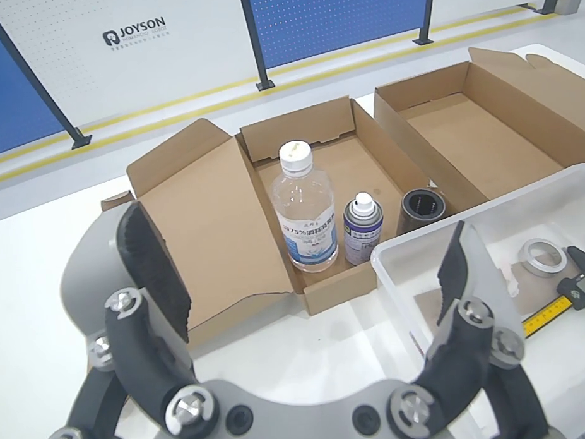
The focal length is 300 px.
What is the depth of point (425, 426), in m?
0.056
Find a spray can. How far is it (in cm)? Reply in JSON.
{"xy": [363, 213], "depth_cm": 32.8}
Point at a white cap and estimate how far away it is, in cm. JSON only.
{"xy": [296, 155], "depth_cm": 27.7}
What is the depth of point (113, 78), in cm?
206.6
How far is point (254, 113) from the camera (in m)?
2.129
